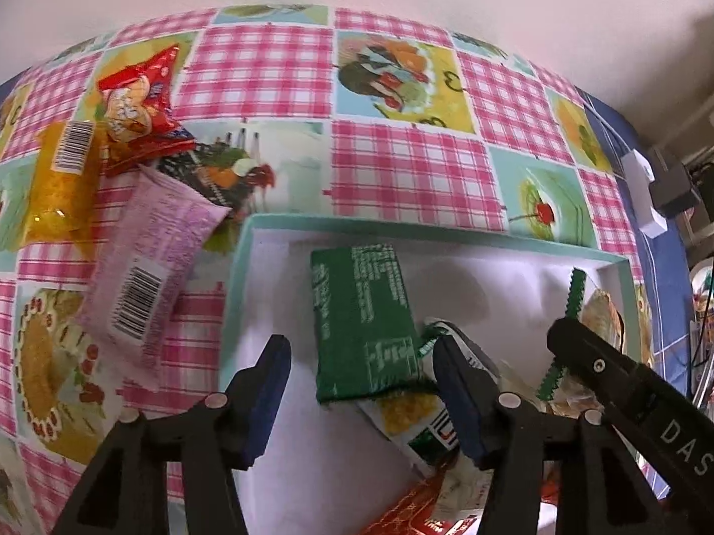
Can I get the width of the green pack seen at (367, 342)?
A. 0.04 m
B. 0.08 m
A
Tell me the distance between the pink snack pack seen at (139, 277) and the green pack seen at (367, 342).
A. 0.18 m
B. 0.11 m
B
